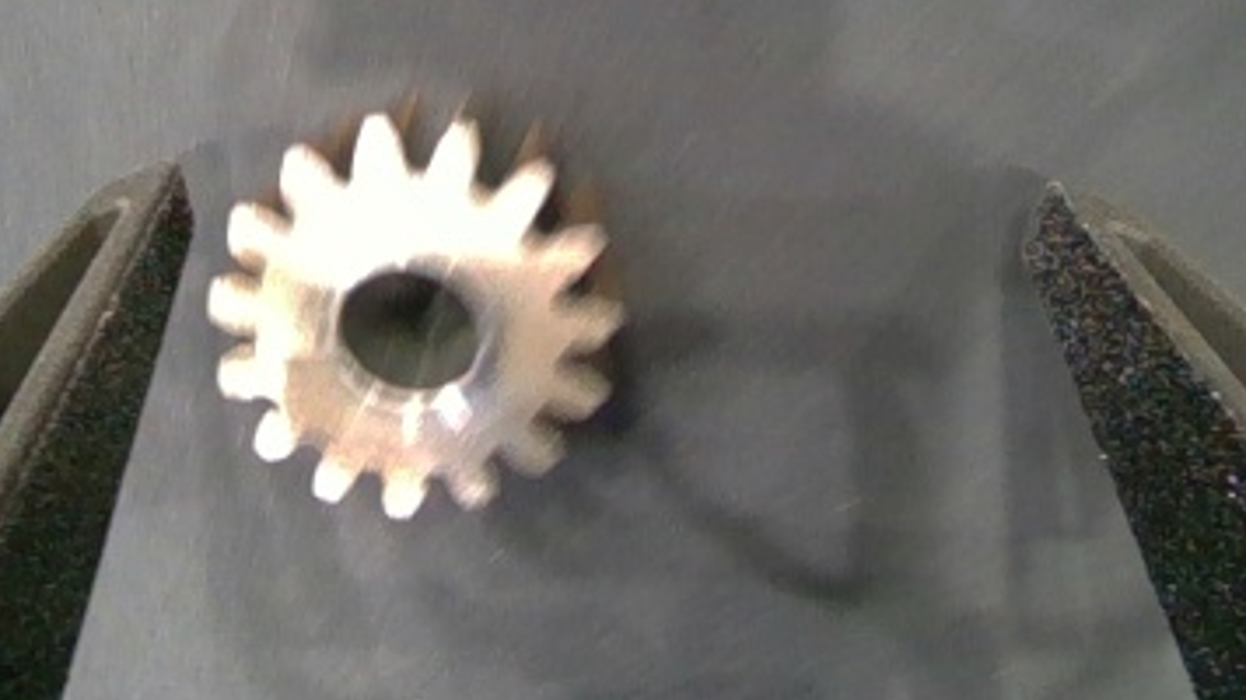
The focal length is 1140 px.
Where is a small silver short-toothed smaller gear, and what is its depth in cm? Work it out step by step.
Location: (439, 365)
Edge pixels: (386, 118), (440, 478)
Apparent size = sqrt((440 - 386)^2 + (478 - 118)^2) = 364 px
Physical size: about 3.9 cm
Depth = focal length * physical size / apparent size = 1140 * 3.9 / 364 = 12.2 cm
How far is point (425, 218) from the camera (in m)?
0.115
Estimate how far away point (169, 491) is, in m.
0.154
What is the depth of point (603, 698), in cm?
16.1
